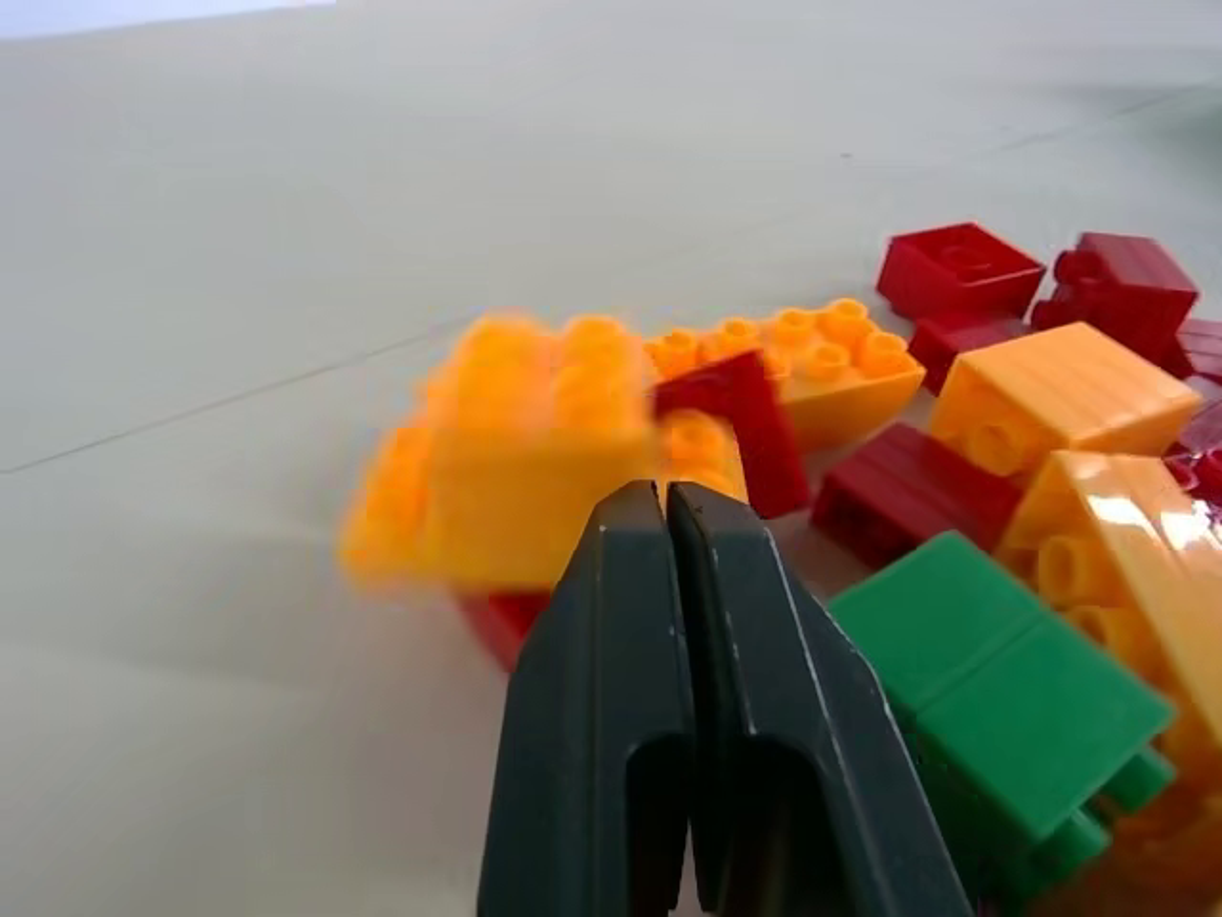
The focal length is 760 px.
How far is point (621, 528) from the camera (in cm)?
7.5
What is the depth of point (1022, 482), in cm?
14.8
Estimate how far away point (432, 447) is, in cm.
11.6
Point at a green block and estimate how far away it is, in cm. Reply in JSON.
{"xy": [1028, 726], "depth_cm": 9.4}
